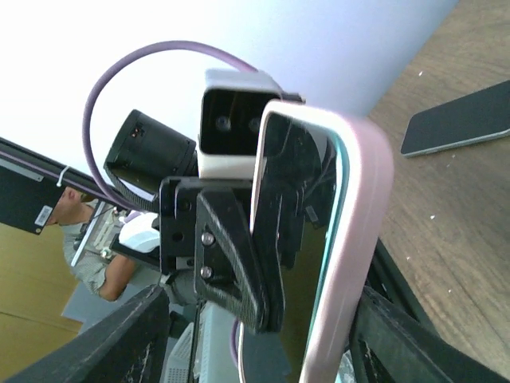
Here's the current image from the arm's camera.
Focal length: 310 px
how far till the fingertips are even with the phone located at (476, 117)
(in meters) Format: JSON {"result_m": 0.283}
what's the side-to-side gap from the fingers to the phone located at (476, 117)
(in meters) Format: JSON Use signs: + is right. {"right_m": 0.248}
